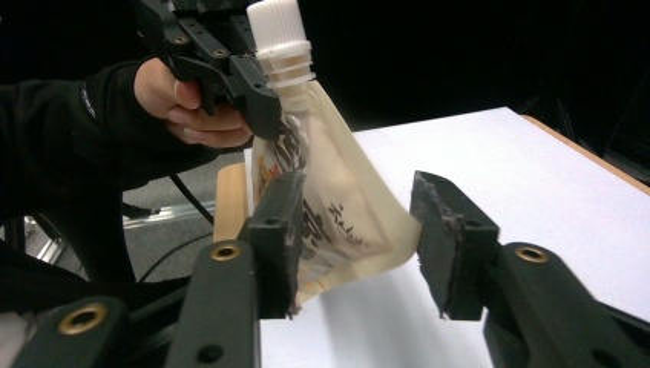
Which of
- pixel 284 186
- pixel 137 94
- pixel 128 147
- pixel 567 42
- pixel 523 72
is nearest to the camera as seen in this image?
pixel 284 186

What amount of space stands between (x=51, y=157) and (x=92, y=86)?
119mm

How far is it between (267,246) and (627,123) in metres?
1.816

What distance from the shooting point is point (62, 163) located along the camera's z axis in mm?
348

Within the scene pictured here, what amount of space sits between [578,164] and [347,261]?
0.513 m

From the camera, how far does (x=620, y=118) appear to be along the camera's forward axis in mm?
1222

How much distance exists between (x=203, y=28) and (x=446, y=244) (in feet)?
0.555

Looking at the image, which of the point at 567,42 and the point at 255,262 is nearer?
the point at 255,262

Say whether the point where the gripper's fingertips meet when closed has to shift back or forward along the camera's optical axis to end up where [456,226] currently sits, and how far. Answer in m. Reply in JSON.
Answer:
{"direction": "back", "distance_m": 0.038}

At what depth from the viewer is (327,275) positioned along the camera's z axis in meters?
0.130

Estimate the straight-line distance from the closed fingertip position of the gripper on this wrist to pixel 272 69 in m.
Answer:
0.055

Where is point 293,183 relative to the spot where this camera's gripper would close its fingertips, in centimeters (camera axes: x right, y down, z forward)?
(-1.9, -0.7, 0.1)

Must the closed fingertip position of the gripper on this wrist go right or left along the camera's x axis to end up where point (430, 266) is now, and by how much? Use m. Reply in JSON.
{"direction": "right", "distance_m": 0.019}

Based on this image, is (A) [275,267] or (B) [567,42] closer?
(A) [275,267]

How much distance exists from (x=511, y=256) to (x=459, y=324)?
0.276 metres

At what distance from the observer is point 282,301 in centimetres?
7.6

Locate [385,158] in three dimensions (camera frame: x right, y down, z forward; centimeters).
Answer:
(9.6, -3.9, 52.8)

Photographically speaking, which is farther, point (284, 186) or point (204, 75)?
point (204, 75)

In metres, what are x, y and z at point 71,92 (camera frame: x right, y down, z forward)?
(-0.238, -0.085, 0.311)

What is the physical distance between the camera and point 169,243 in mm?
1286

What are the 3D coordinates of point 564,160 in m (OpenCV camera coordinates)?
(0.356, -0.035, 0.490)

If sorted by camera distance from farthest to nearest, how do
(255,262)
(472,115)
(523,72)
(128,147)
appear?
(523,72)
(472,115)
(128,147)
(255,262)

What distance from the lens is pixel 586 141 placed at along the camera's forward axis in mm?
1361

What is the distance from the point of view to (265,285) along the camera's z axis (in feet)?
0.243

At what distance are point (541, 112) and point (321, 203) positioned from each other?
161.5cm

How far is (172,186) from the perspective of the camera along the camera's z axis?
1.587m

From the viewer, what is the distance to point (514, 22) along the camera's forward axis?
113.0cm
